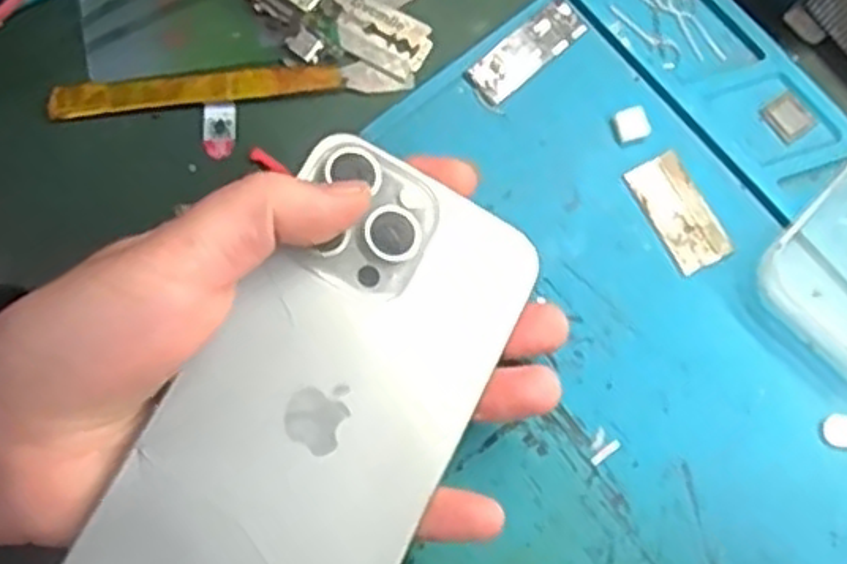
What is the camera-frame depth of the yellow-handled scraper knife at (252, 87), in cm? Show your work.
Edge pixels: (48, 108), (410, 76)
True size across the line of sight ~ 12.1 cm
Size in pixels = sqrt((410 - 48)**2 + (108 - 76)**2) = 363 px
Focal length ~ 910 px
Distance from the camera = focal length * true size / size in pixels = 910 * 12.1 / 363 = 30.3 cm
